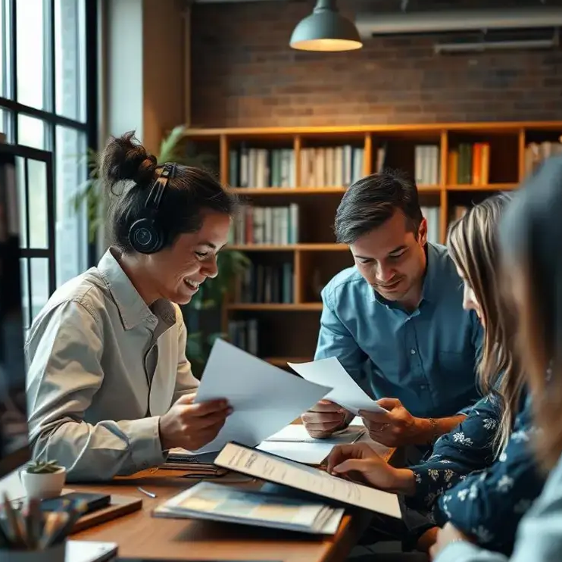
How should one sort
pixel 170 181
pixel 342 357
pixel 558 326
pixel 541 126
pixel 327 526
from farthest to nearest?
pixel 541 126 → pixel 342 357 → pixel 170 181 → pixel 327 526 → pixel 558 326

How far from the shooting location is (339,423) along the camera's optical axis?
2.12 m

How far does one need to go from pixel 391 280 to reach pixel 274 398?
1047 mm

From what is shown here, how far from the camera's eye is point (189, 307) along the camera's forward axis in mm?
5081

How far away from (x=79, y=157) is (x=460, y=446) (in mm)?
3648

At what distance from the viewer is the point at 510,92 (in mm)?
5539

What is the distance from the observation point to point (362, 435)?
2.18 meters

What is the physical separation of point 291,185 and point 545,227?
4.50 metres

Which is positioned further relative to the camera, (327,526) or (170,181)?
(170,181)

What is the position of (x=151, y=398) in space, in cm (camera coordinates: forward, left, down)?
(208, 29, 27)

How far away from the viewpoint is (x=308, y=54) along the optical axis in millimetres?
5768

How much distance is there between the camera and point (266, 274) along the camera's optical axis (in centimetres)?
552

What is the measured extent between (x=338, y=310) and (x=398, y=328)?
206mm

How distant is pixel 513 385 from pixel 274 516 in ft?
1.52

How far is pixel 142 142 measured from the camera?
515cm

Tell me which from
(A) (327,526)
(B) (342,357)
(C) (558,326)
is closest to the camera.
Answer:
(C) (558,326)

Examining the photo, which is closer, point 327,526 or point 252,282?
point 327,526

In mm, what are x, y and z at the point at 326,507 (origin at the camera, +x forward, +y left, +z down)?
(1451, -72, 364)

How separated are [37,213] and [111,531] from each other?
335 centimetres

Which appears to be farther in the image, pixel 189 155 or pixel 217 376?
pixel 189 155

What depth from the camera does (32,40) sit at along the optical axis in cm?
467

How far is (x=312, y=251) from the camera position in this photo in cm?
564

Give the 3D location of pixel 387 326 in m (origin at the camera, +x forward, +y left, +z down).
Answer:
(2.66, -0.31, 0.13)
